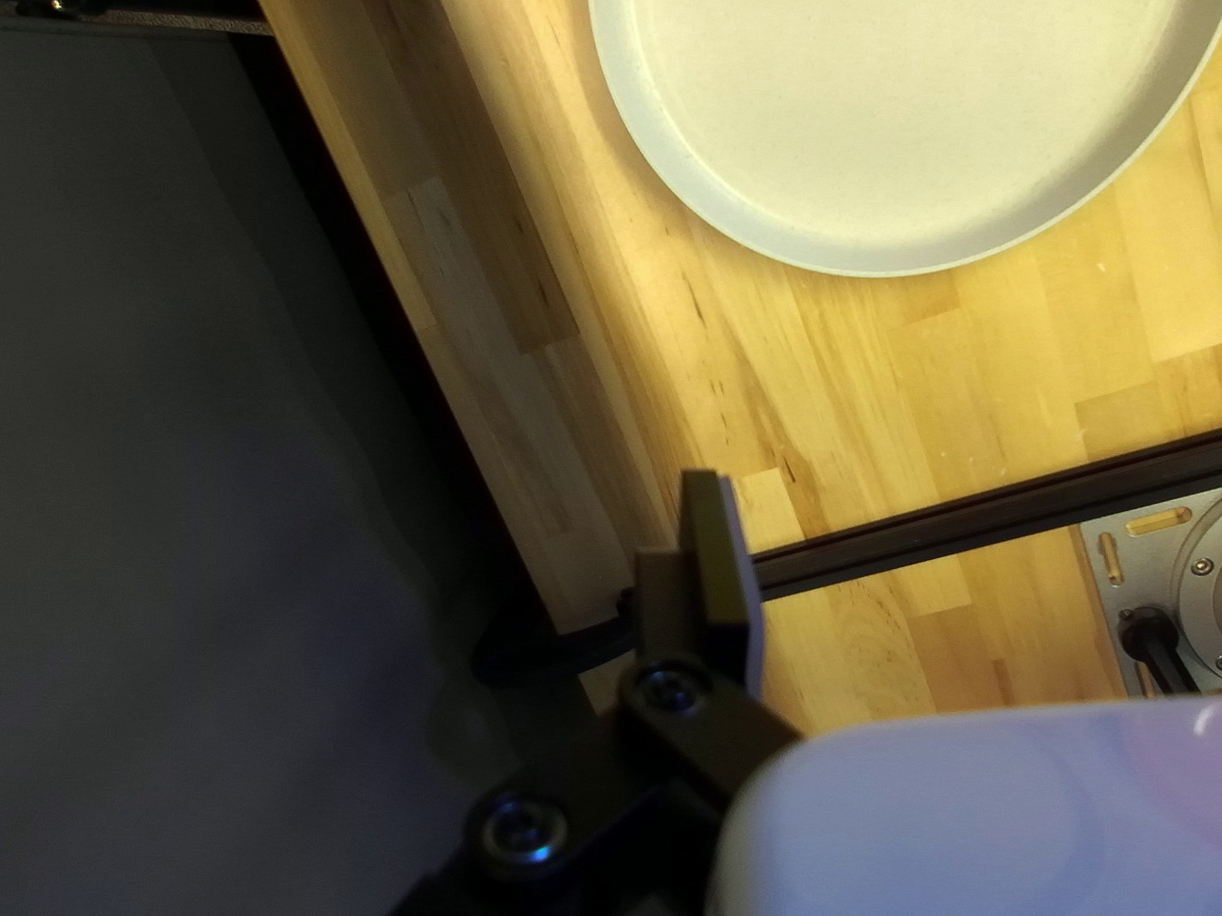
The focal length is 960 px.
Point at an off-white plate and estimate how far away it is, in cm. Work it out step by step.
Pixel: (880, 134)
Edge pixels: (634, 138), (1150, 138)
Size in the image = 1150 - 634 = 516 px
Real size ≈ 21.4 cm
Depth = focal length × real size / size in the image = 960 × 21.4 / 516 = 39.8 cm
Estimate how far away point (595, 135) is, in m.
0.44
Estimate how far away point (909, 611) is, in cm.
50.8
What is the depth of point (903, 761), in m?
0.07
